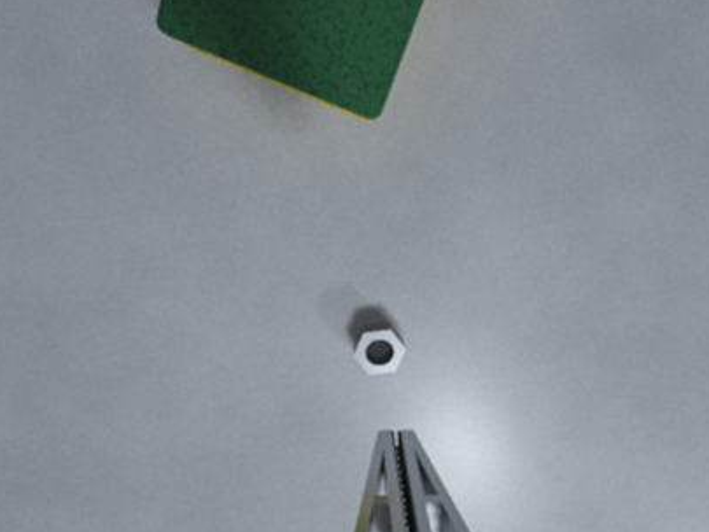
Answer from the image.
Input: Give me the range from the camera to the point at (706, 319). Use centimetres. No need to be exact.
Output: Depth: 22 centimetres.
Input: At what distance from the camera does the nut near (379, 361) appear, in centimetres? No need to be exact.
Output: 21 centimetres, roughly.
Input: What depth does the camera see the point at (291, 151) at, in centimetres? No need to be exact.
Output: Looks like 20 centimetres.
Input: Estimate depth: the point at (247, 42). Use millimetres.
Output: Close to 153 millimetres.
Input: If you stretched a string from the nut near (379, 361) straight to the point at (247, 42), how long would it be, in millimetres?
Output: The distance is about 130 millimetres.
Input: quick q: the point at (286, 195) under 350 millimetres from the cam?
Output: yes
